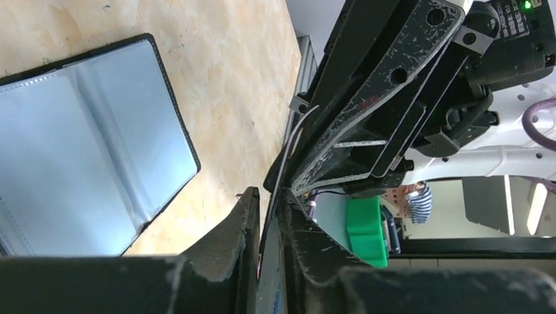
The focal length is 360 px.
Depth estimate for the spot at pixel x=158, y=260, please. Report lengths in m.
0.035 metres from the camera.
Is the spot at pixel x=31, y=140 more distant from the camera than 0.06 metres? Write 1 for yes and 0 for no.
1
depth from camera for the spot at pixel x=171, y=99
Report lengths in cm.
24.0 centimetres.
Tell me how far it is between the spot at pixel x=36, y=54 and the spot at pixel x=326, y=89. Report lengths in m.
That's roughly 0.135 metres.
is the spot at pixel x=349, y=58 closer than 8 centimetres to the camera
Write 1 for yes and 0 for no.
0
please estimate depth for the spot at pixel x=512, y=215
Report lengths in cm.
Maybe 96.1 centimetres.
